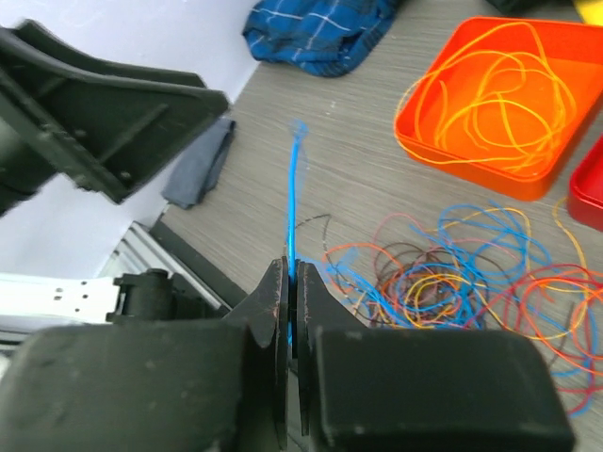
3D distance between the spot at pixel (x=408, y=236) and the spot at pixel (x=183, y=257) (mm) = 410
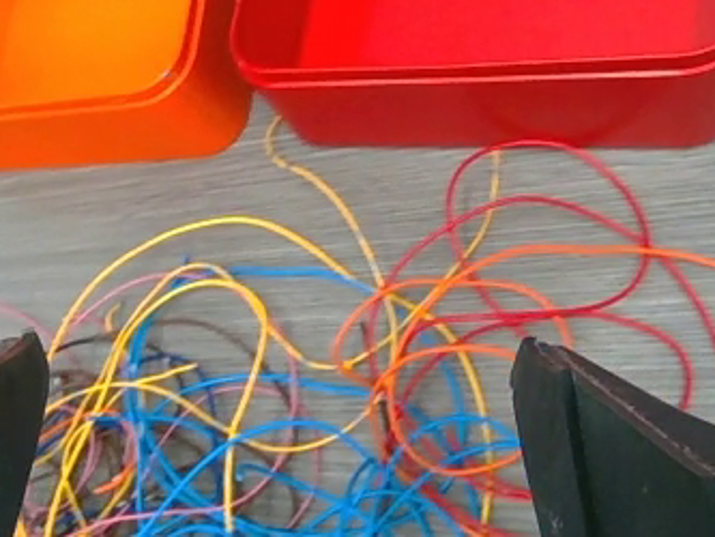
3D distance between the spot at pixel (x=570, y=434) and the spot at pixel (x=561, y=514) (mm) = 14
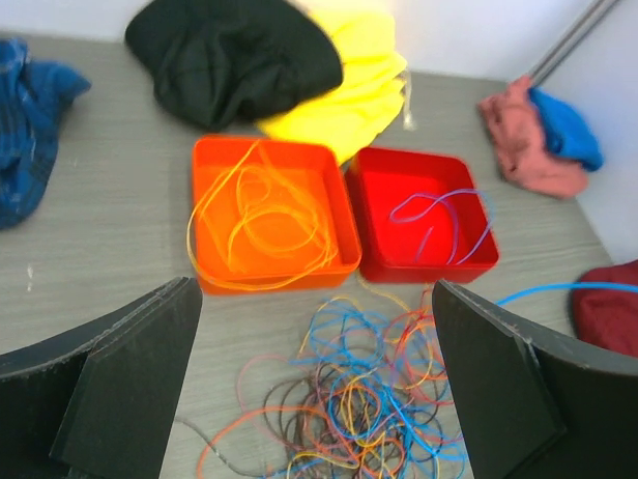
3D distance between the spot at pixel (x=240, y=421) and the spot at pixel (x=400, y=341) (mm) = 204
